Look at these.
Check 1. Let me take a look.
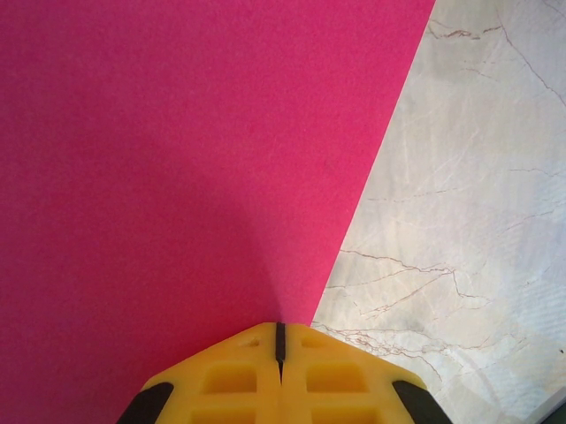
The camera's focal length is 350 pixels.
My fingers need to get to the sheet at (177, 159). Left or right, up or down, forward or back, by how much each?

Left by 2.0 centimetres, up by 5.2 centimetres, back by 0.3 centimetres.

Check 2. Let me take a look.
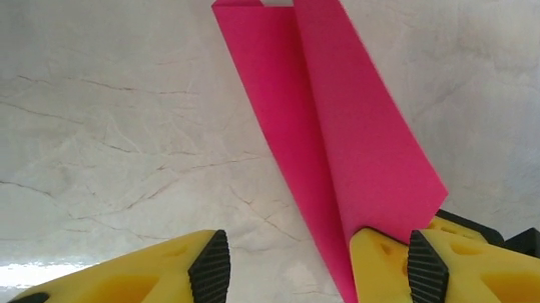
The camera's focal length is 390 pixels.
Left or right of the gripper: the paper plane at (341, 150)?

Right.

